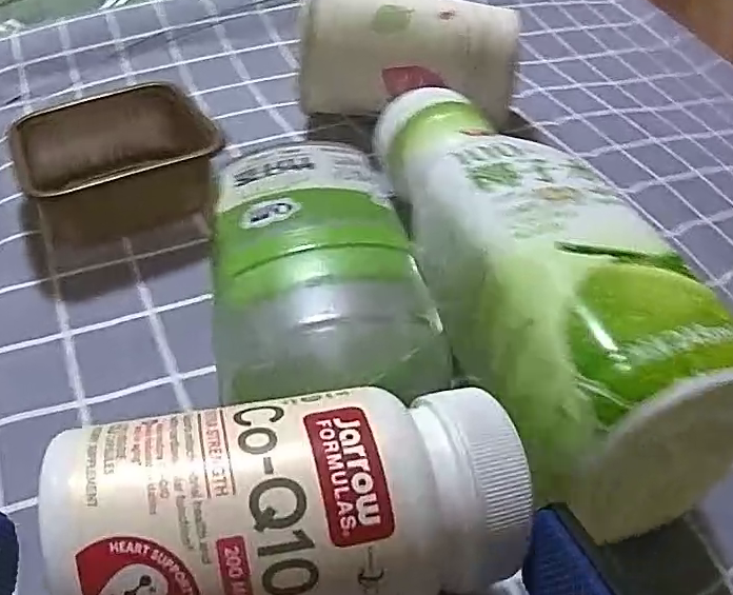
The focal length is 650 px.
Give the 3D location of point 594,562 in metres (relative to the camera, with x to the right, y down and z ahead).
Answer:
(0.036, 0.039, 0.089)

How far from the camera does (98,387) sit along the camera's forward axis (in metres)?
0.163

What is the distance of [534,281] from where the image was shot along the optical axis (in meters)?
0.124

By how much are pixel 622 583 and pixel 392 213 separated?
96 millimetres

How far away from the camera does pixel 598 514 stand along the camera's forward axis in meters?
0.117

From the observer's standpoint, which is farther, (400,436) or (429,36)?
(429,36)

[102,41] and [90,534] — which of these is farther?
[102,41]

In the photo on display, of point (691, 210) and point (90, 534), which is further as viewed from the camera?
point (691, 210)

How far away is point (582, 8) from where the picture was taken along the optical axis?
14.81 inches

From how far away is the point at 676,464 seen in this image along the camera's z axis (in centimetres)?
11.4

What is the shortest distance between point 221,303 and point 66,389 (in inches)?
2.41

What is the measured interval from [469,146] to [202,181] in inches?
3.68

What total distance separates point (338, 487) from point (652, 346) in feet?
0.198

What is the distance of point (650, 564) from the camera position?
13.5 cm

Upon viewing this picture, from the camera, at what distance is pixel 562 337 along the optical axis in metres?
0.115

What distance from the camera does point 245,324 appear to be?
5.06 inches

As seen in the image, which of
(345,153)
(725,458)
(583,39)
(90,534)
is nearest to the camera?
(90,534)

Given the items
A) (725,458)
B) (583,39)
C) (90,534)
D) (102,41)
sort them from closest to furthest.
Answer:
1. (90,534)
2. (725,458)
3. (102,41)
4. (583,39)

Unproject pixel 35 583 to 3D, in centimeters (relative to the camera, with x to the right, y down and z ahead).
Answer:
(-7.2, 6.4, 12.0)

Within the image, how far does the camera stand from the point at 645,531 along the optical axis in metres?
0.131

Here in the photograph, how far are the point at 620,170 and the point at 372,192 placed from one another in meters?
0.154

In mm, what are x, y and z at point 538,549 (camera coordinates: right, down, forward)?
(31, 43, 104)

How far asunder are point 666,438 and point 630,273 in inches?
1.28
